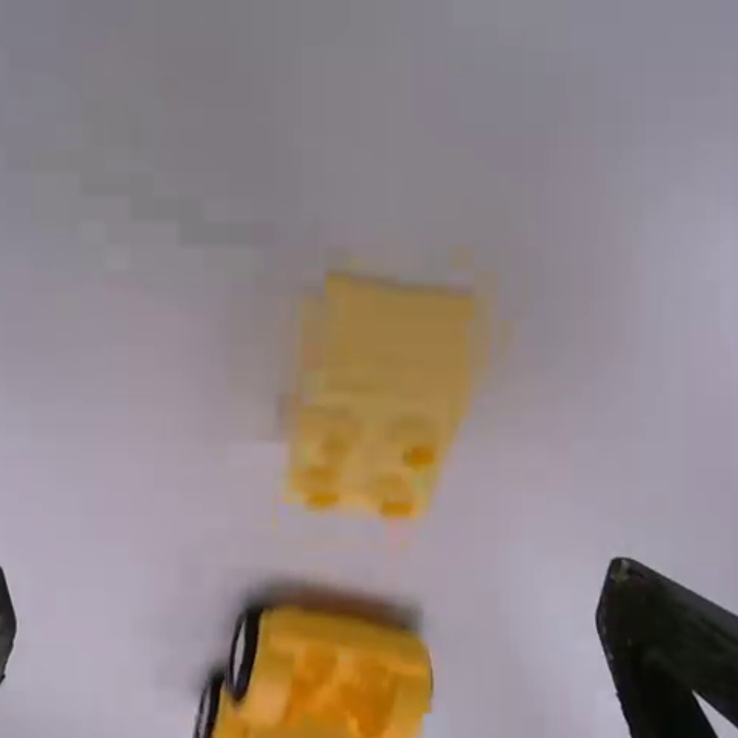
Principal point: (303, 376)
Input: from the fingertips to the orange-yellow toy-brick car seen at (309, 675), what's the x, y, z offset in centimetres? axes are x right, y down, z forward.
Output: [0.1, 5.3, 8.1]
